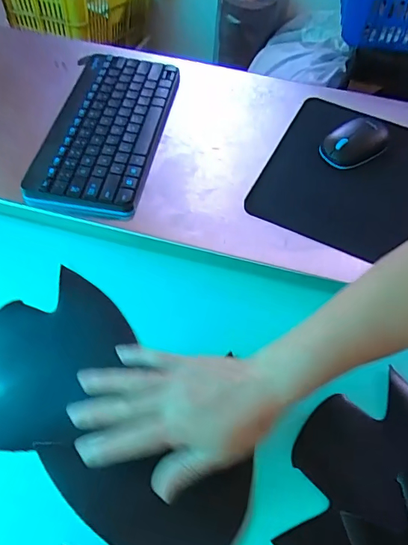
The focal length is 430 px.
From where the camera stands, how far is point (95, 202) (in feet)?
1.66

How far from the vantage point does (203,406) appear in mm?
351

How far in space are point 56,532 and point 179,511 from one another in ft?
0.34

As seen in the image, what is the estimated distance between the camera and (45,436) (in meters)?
0.40

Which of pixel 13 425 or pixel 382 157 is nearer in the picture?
pixel 13 425

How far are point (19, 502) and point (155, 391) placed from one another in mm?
155

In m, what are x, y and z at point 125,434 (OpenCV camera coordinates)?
(-0.064, 0.132, 0.351)

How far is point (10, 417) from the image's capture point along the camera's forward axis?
1.340 feet

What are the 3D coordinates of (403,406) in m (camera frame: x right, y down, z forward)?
(0.197, 0.132, 0.424)

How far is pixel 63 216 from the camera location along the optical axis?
0.52 metres

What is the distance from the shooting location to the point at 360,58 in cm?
100.3

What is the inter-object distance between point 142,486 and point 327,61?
1.25 meters

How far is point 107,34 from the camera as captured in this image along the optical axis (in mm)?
1498

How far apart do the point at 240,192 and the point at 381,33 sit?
2.288ft

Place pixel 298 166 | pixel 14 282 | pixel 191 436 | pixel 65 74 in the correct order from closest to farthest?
pixel 191 436
pixel 14 282
pixel 298 166
pixel 65 74

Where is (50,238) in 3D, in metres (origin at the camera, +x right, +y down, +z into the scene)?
(-0.188, -0.042, 0.526)

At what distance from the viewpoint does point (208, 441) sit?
0.34 meters

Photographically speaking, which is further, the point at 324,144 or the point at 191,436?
the point at 324,144

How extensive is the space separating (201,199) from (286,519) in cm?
35.0

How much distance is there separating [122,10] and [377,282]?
4.764 feet

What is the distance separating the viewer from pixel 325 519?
37.0 cm

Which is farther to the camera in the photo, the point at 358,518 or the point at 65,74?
the point at 65,74

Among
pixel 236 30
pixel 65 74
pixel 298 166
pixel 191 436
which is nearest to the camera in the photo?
pixel 191 436
